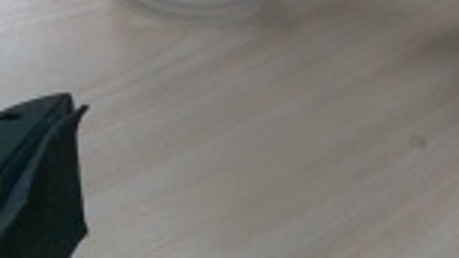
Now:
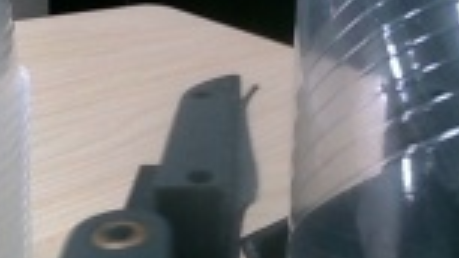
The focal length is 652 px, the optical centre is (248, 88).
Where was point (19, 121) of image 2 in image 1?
out of view
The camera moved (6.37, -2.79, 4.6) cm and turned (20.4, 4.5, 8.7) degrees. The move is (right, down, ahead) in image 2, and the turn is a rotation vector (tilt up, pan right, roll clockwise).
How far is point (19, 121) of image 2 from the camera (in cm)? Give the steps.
In image 1: out of view, so can't triangulate
Estimated depth ≈ 19.4 cm
